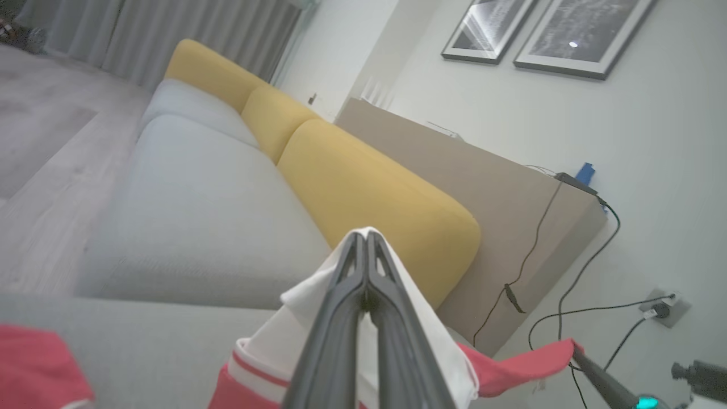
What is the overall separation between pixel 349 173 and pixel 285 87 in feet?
7.359

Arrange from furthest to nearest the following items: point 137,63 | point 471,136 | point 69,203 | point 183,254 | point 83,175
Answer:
1. point 137,63
2. point 471,136
3. point 83,175
4. point 69,203
5. point 183,254

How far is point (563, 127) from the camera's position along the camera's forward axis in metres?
1.113

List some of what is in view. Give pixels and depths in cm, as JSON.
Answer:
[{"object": "wall socket", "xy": [661, 307], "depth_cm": 75.3}]

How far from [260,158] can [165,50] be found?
2451mm

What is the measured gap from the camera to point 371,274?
8.3 cm

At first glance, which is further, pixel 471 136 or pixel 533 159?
pixel 471 136

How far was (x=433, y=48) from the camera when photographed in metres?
1.803

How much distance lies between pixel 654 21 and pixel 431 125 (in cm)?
98.6

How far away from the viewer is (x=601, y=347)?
839 mm

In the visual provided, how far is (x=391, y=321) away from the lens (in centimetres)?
6.9

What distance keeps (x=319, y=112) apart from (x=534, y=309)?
1844 mm

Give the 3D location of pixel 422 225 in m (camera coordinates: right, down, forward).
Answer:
(0.163, 0.024, 0.761)

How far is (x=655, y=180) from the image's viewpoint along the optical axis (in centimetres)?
86.3

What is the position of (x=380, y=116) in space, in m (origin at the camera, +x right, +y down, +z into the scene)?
(0.096, -0.567, 1.558)

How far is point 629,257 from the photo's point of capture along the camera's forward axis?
2.813ft

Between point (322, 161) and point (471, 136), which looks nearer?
point (322, 161)

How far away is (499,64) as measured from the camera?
4.631 feet
